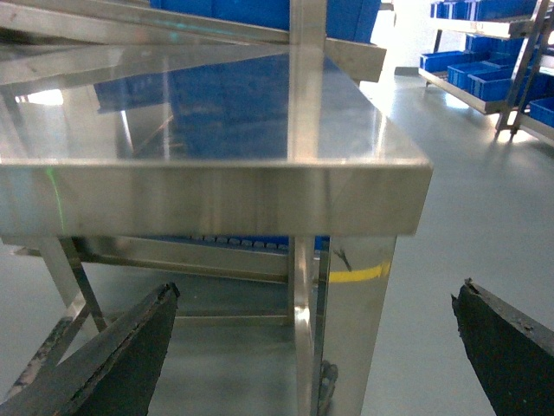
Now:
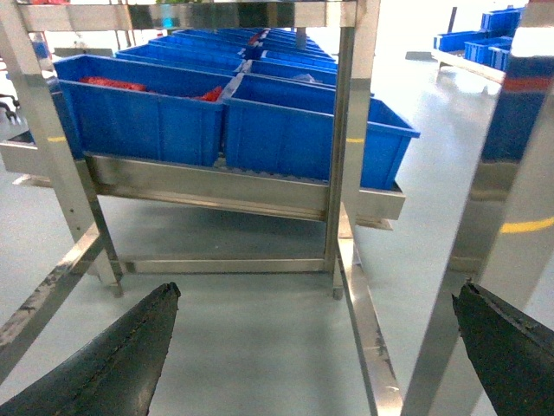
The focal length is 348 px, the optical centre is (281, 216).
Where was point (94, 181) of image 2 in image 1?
[79, 251]
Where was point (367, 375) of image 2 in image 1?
out of view
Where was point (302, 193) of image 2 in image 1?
[266, 261]
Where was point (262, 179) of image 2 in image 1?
[231, 250]
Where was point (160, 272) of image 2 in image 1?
hidden
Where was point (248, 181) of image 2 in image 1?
[218, 252]
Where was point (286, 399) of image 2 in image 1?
out of view
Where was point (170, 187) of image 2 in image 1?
[150, 256]
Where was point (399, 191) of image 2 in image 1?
hidden
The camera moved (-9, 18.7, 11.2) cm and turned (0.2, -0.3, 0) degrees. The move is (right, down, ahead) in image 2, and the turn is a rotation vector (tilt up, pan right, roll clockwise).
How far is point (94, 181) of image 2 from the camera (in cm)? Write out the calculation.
In image 1: (79, 251)
Lens distortion: small
Without the rotation = (79, 251) rotated by (-0.2, 0.3, 0) degrees = (81, 252)
Disparity in y = 252 - 181 = 71 px
Pixels from centre = 252 - 216 = 36 px
Depth = (focal length * move down - pixels from centre * move ahead) / disparity = (348 * 18.7 - 36 * 11.2) / 71 = (6507.6 - 403.2) / 71 = 6104.4 / 71 = 86.0 cm
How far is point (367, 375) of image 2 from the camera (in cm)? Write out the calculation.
In image 1: out of view, so can't triangulate
Depth by eye ~ 50.8 cm
